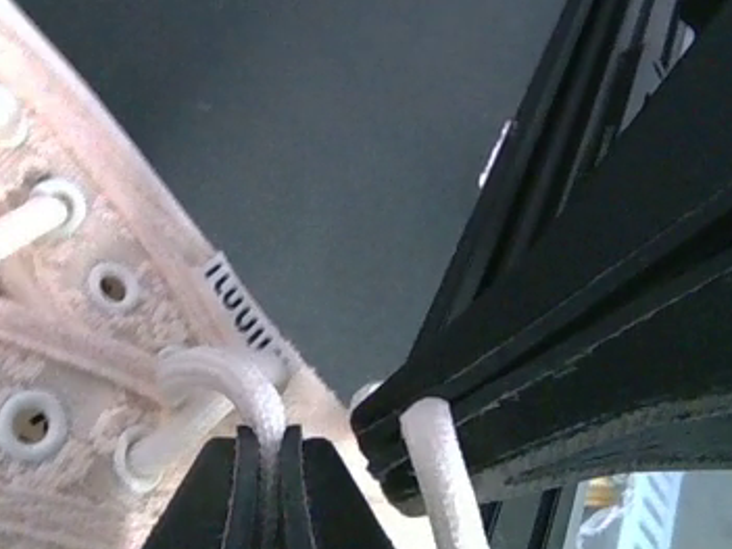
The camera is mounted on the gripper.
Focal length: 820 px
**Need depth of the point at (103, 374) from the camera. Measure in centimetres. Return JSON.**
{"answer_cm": 11.1}

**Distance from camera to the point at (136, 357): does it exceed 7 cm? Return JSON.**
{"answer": true}

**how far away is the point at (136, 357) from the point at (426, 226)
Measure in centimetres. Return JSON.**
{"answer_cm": 17.6}

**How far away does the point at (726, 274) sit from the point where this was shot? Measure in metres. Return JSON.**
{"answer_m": 0.091}

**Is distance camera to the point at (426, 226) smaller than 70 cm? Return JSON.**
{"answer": true}

